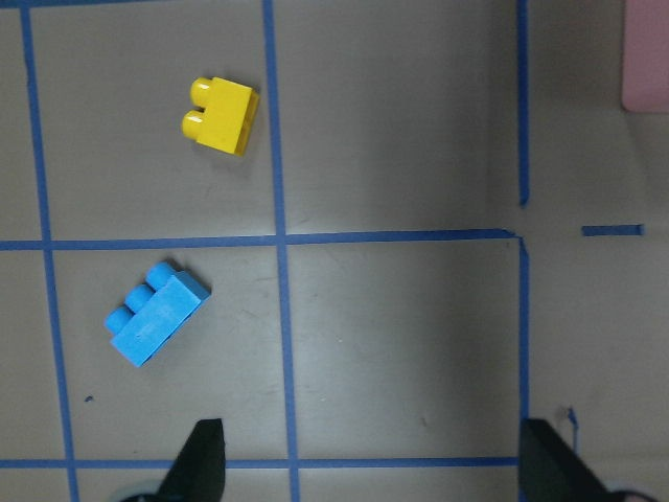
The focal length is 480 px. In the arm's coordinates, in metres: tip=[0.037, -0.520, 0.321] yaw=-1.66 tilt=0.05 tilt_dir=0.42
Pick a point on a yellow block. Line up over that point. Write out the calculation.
Yellow block: pixel (228, 104)
Going straight down, the gripper lands at: (360, 287)
Error right in the picture ≈ -0.117 m
Error up in the picture ≈ 0.175 m
Picture right, in the arm's axes = (cos(yaw), sin(yaw)) = (cos(-1.66), sin(-1.66)) = (-0.089, -0.996)
Picture up, in the arm's axes = (-sin(yaw), cos(yaw)) = (0.996, -0.089)
Move = error right × picture right + error up × picture up = -0.117 × (-0.089, -0.996) + 0.175 × (0.996, -0.089) = (0.185, 0.101) m
Target = tip + move = (0.037, -0.520) + (0.185, 0.101) = (0.222, -0.419) m
Distance to move = √(0.185² + 0.101²) = 0.211 m
Lined up to begin with (within 0.02 m)? 0.211 ≥ 0.02, so no
